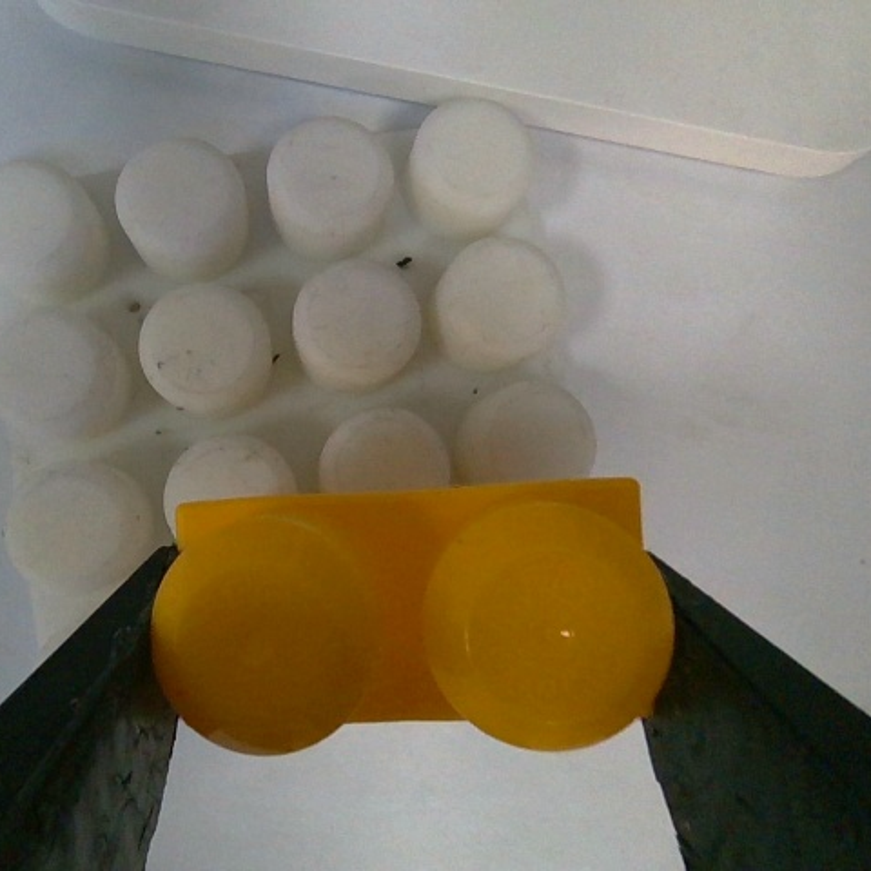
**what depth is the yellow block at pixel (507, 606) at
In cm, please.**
8cm

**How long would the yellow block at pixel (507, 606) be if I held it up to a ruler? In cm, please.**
6cm

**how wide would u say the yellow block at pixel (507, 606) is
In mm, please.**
28mm

